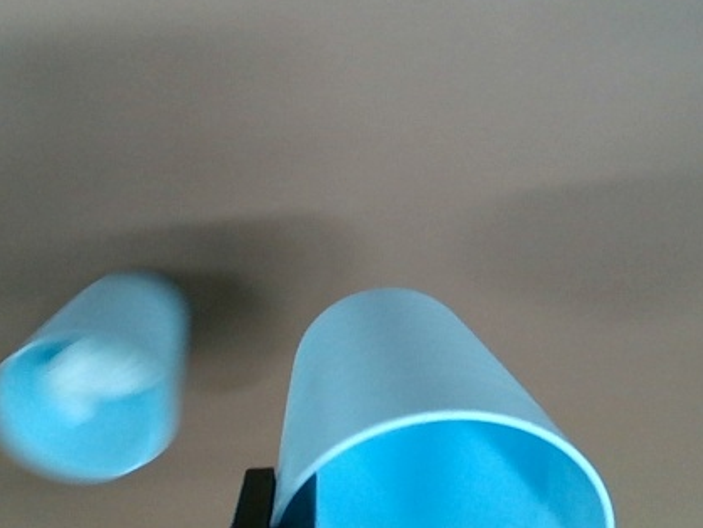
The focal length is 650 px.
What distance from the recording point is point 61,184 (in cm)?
31.9

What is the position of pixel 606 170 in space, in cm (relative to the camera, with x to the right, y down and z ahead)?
(12.5, -4.6, 32.6)

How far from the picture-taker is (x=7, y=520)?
0.407 m

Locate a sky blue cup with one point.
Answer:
[438, 429]

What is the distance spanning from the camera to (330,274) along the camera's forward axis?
34.6 centimetres

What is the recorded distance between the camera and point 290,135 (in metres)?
0.313

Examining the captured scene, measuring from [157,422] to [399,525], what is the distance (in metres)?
0.141

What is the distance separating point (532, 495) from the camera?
176 millimetres

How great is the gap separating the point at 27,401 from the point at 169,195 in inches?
4.58

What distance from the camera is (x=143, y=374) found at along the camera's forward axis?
0.298 meters

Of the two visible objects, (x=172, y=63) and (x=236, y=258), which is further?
(x=236, y=258)

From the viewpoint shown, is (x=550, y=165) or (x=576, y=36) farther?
(x=550, y=165)

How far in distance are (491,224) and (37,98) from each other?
0.756 feet

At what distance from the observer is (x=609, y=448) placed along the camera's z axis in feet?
1.321

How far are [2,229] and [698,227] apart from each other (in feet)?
1.177

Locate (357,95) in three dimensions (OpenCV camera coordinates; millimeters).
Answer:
(2, -79, 306)

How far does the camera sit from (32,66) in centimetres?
29.4

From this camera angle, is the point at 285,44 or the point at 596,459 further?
the point at 596,459
